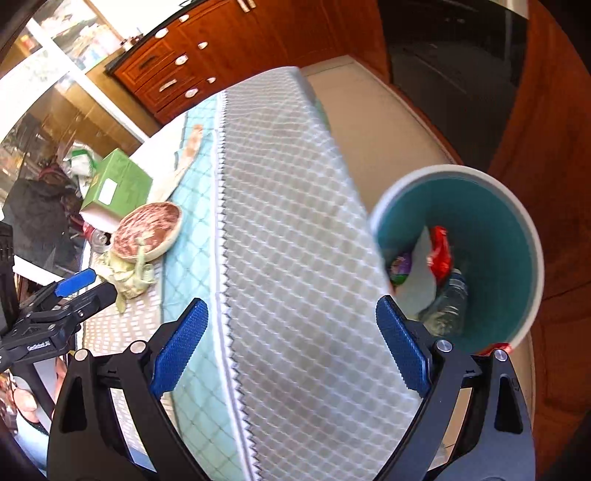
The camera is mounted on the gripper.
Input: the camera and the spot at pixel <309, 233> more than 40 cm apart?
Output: No
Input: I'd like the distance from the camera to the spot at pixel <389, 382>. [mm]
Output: 122 mm or so.
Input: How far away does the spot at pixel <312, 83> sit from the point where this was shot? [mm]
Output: 1056 mm.
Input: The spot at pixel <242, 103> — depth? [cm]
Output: 32.0 cm.
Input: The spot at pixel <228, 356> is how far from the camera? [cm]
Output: 17.4 cm or so.
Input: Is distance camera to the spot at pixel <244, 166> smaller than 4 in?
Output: No
